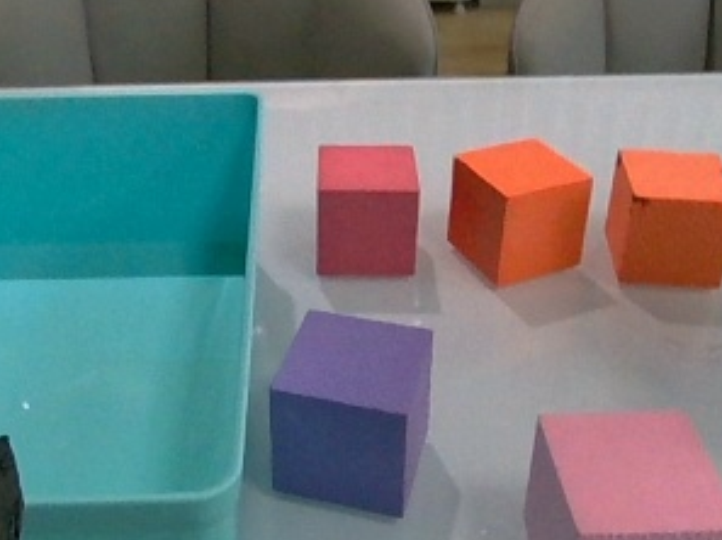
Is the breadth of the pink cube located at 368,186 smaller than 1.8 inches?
No.

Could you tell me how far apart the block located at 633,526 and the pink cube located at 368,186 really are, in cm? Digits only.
26.6

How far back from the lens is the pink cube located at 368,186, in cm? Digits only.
55.6

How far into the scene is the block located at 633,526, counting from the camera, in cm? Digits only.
33.4

